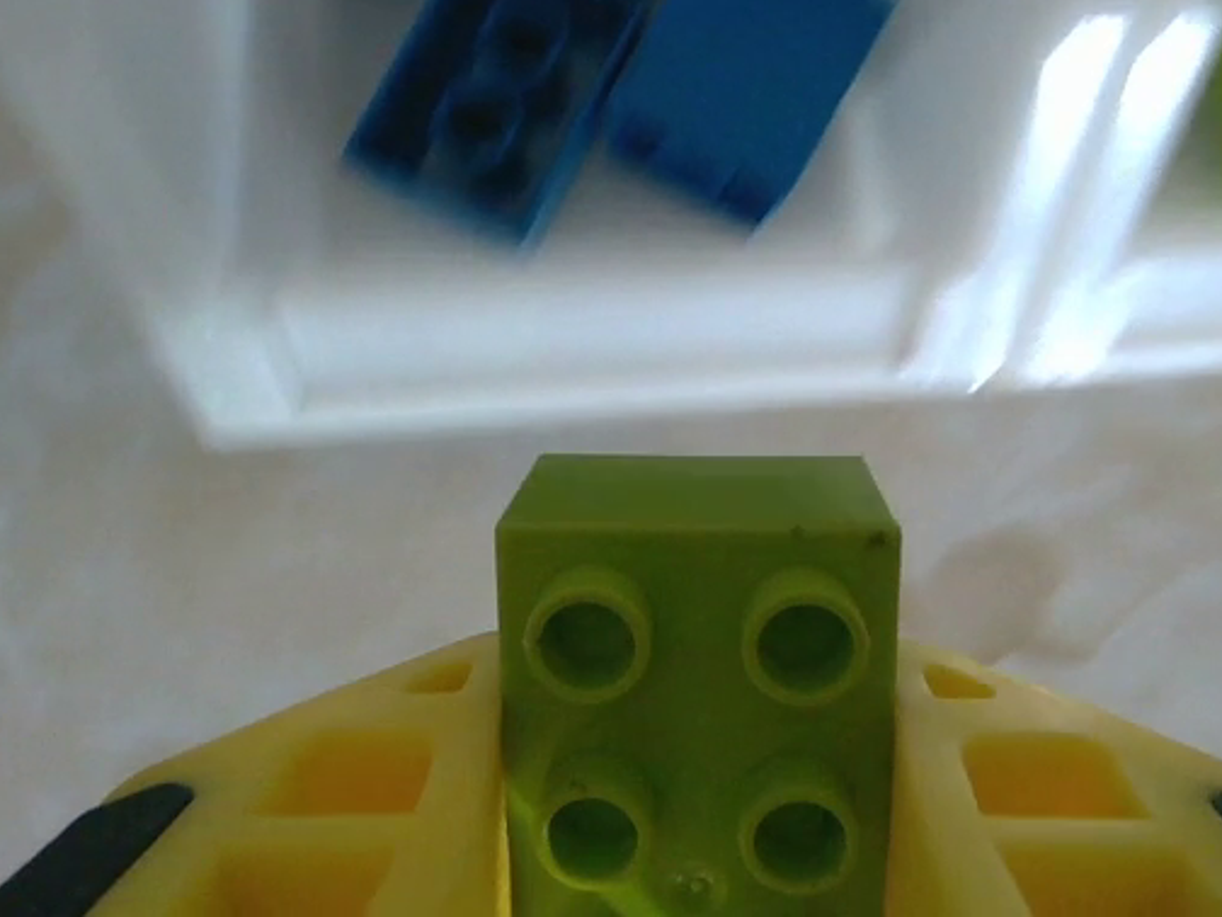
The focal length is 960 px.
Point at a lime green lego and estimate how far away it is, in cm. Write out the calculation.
Position in the image: (701, 607)
Edges: (503, 686), (893, 686)
Span in the image = 893 - 503 = 390 px
Actual span: about 3.1 cm
Depth = focal length * actual span / span in the image = 960 * 3.1 / 390 = 7.6 cm
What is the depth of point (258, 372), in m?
0.130
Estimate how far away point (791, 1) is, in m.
0.148
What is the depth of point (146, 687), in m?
0.166
